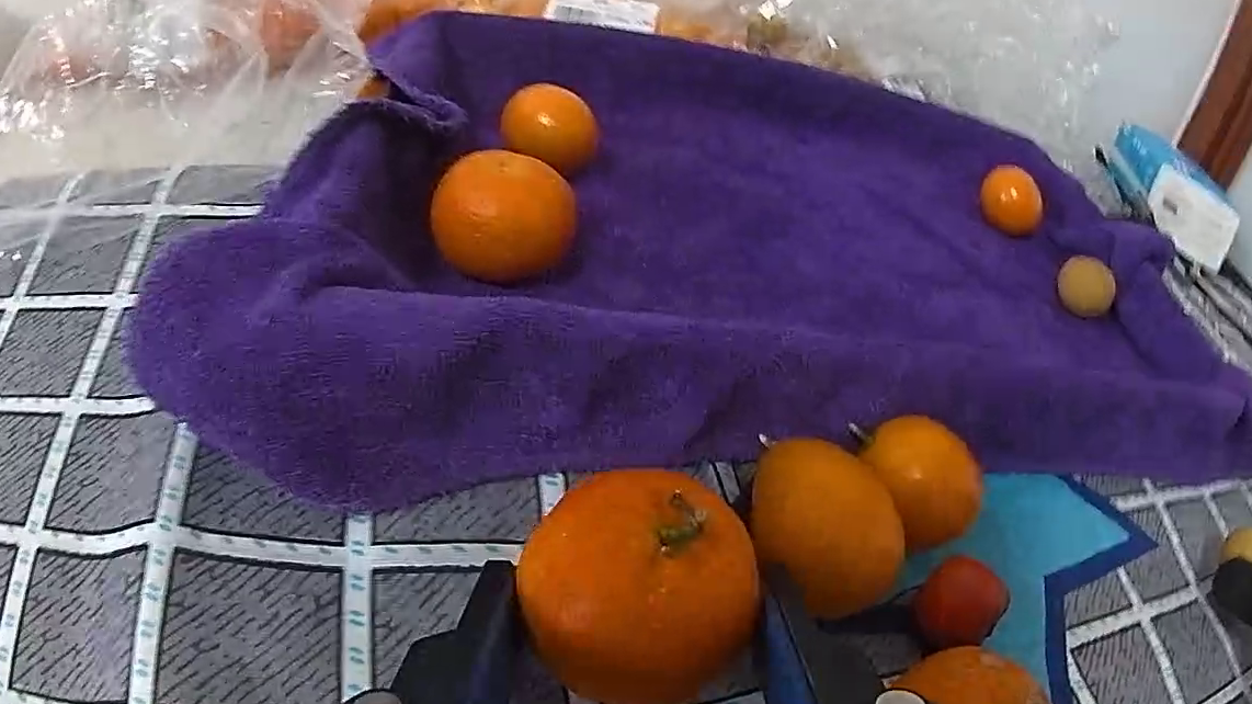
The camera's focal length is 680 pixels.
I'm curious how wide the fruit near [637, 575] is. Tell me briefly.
I'd put it at 4.0 centimeters.
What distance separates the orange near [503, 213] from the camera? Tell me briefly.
The depth is 16.3 centimeters.
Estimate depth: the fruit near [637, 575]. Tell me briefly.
About 10.0 centimeters from the camera.
